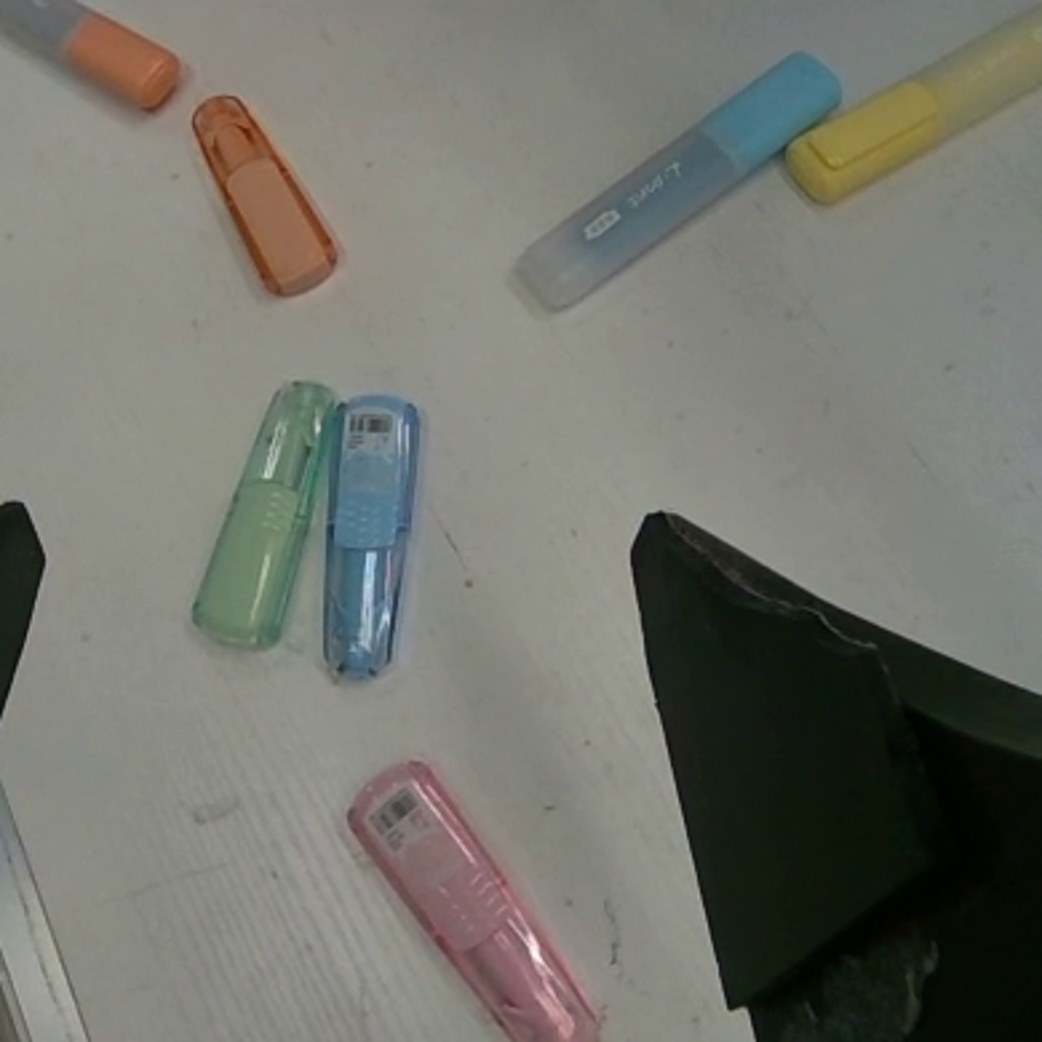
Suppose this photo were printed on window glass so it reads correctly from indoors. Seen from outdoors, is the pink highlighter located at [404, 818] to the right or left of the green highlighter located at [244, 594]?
Left.
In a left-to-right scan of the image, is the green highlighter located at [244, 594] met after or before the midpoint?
Before.
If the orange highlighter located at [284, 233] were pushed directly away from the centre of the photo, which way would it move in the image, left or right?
Left.
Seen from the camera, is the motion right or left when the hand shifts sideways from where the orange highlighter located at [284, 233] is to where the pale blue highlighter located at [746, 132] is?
Right.
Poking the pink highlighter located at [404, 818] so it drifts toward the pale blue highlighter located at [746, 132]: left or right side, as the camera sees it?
Left.
